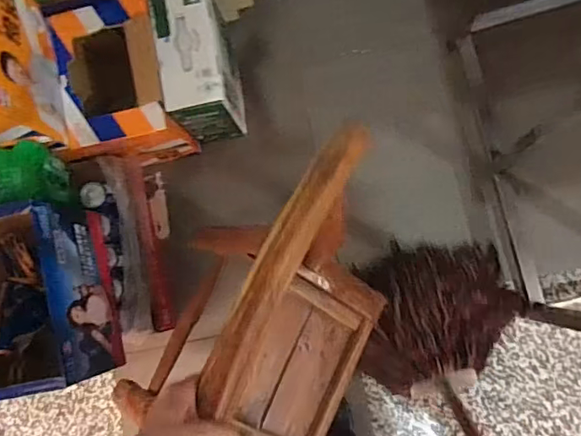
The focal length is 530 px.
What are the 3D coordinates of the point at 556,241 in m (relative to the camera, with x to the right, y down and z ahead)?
(0.569, 0.054, 1.161)

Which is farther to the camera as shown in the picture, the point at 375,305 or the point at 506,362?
the point at 506,362

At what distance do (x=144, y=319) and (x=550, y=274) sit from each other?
2.866 feet

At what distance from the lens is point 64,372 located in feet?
2.689

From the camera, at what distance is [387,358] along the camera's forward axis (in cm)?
116.4

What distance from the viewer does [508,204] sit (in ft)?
3.759

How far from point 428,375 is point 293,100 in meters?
0.717

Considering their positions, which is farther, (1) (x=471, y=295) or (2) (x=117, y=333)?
(1) (x=471, y=295)

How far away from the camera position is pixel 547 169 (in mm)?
1181

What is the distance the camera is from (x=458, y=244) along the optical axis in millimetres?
1194

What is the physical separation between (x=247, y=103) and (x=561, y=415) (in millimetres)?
988

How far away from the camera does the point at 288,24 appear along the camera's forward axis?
132.4 cm

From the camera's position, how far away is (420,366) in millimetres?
1120

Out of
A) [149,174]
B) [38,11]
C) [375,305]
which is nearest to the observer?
[375,305]

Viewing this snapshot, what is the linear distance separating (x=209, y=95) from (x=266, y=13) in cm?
34.7

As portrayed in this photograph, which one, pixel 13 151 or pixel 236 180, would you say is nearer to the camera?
pixel 13 151

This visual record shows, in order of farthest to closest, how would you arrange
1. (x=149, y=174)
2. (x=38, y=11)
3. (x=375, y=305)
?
(x=149, y=174) → (x=38, y=11) → (x=375, y=305)

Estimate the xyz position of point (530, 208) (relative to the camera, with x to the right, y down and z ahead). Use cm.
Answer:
(50.5, -1.6, 114.7)

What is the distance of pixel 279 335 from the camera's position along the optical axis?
860 millimetres

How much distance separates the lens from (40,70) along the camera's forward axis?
40.74 inches

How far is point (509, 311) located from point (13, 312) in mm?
1017

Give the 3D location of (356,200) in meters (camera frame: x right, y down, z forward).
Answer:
(0.146, -0.035, 1.199)

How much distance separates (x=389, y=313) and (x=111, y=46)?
0.935 m
